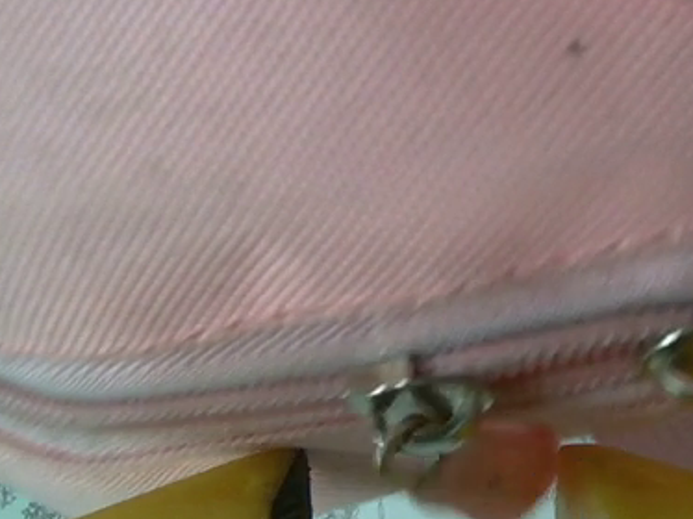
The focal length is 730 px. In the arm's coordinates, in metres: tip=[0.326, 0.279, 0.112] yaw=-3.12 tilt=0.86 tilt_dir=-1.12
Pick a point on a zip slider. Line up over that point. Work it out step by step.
Zip slider: pixel (417, 414)
Where the gripper would land: (431, 481)
Offset right in the image ≈ 0.009 m
Offset up in the image ≈ 0.007 m
Image right, in the arm's axes = (cos(yaw), sin(yaw)) = (cos(-3.12), sin(-3.12)) = (-1.000, -0.022)
Image up, in the arm's axes = (-sin(yaw), cos(yaw)) = (0.022, -1.000)
Move = offset right × image right + offset up × image up = 0.009 × (-1.000, -0.022) + 0.007 × (0.022, -1.000) = (-0.009, -0.007) m
Goal = tip + move = (0.326, 0.279) + (-0.009, -0.007) = (0.317, 0.272) m
Length of the move = √((-0.009)² + (-0.007)²) = 0.011 m
Lined up already (within 0.02 m)? 0.011 < 0.02, so yes
